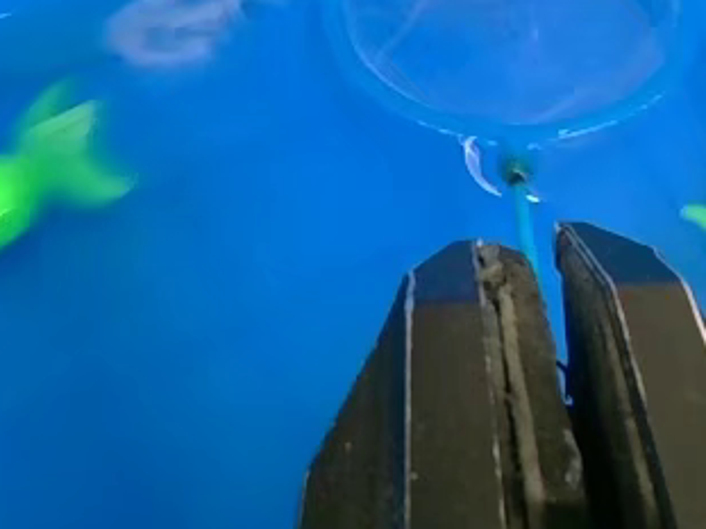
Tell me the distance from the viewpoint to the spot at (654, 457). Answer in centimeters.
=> 5.9 cm.
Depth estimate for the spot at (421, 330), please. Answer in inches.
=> 2.8 in.
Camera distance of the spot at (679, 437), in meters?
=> 0.060 m.
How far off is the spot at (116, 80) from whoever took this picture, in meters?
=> 0.176 m.
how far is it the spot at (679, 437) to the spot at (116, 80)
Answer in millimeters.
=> 142 mm.
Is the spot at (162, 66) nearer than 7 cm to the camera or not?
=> No.
